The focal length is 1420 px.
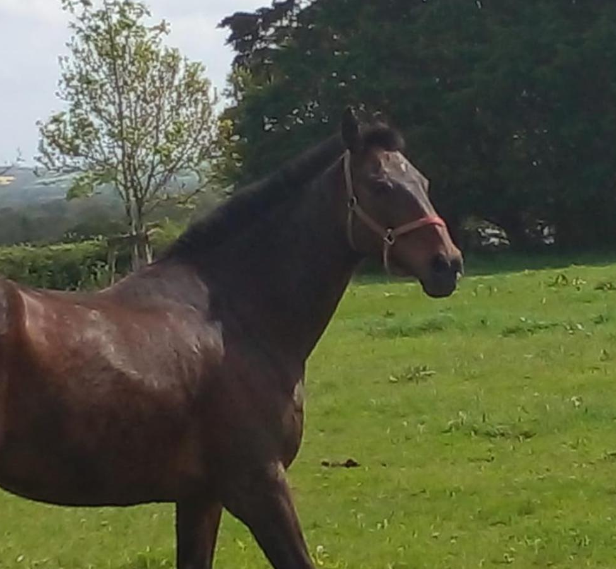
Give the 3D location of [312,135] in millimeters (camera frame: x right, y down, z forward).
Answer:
(110, -3997, 38011)

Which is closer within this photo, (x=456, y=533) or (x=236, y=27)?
(x=456, y=533)

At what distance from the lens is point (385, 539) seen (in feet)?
31.9

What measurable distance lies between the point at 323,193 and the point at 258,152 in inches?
1272

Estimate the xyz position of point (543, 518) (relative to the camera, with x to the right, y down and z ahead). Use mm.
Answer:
(1640, 1632, 9946)

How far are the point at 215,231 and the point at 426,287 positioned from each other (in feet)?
3.34

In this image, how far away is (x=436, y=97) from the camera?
3725 cm

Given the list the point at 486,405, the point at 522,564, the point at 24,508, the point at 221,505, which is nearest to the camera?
the point at 221,505

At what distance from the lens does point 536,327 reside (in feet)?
59.7

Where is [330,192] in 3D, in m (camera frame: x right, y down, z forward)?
(0.10, -0.42, 6.54)

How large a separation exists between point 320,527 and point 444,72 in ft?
92.7

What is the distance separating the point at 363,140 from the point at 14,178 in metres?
32.9

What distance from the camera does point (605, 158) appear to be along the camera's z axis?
35639 millimetres

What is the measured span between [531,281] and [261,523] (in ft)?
57.1

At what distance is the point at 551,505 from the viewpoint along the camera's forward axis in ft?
33.7

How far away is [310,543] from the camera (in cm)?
976

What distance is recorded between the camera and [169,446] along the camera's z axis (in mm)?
5857

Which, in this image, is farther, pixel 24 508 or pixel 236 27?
pixel 236 27

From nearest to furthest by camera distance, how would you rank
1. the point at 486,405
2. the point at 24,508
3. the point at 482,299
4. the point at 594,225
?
the point at 24,508 → the point at 486,405 → the point at 482,299 → the point at 594,225

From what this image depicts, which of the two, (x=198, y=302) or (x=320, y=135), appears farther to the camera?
(x=320, y=135)

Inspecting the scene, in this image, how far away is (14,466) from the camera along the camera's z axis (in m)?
5.55

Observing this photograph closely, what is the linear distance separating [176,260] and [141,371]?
2.96 feet

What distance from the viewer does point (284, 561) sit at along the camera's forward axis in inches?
233
